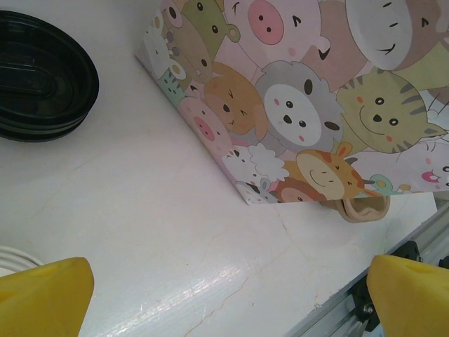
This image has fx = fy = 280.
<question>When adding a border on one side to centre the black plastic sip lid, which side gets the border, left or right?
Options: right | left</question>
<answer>left</answer>
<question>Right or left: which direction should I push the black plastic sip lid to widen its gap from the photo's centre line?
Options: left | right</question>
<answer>left</answer>
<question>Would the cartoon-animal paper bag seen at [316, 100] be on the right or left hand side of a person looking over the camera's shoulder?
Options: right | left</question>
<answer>right</answer>
